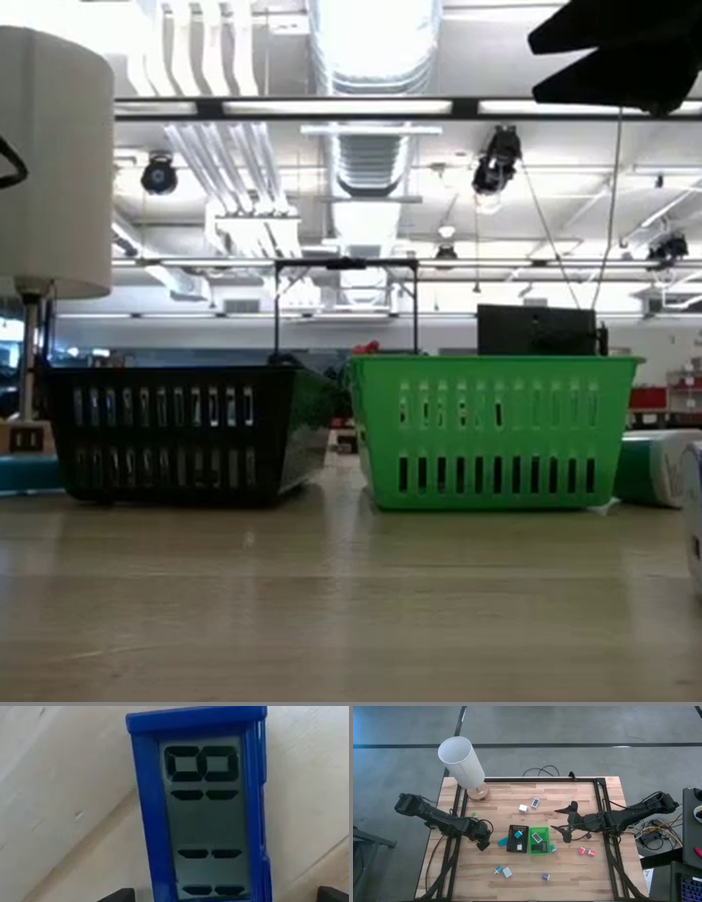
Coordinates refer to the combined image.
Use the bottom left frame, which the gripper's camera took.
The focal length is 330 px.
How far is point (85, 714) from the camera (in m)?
0.09
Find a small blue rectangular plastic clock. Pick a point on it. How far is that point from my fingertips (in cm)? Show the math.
Where the fingertips would meet: at (227, 899), depth ≈ 11.0 cm
Small blue rectangular plastic clock: at (209, 818), depth ≈ 8.8 cm
Ahead = object depth - fingertip depth = 8.8 - 11.0 = -2.2 cm
Right of the fingertips ≈ -0.7 cm
Down from the fingertips ≈ -2.5 cm
Straight-line distance = √(ahead² + right² + down²) = √((-2.2)² + (-0.7)² + (-2.5)²) = 3.4 cm
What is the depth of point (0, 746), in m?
0.10
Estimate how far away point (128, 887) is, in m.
0.11
